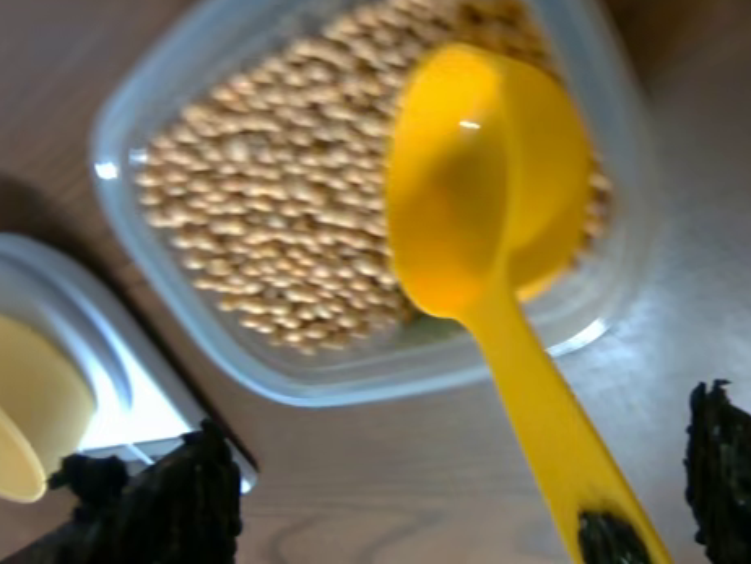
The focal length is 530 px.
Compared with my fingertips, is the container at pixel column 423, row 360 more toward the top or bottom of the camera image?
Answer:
Top
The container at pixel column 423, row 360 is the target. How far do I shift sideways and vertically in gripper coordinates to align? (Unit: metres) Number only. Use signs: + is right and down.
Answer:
-0.006, 0.022
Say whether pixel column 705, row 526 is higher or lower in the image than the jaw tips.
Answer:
Lower
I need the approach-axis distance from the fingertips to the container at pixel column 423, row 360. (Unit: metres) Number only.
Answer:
0.065
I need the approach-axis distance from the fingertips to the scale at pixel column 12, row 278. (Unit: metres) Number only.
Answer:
0.188
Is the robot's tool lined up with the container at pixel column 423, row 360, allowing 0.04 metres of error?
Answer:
Yep
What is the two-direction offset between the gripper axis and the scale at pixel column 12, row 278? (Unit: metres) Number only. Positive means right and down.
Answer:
-0.240, 0.054
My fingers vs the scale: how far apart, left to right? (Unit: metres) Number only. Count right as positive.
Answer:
-0.240
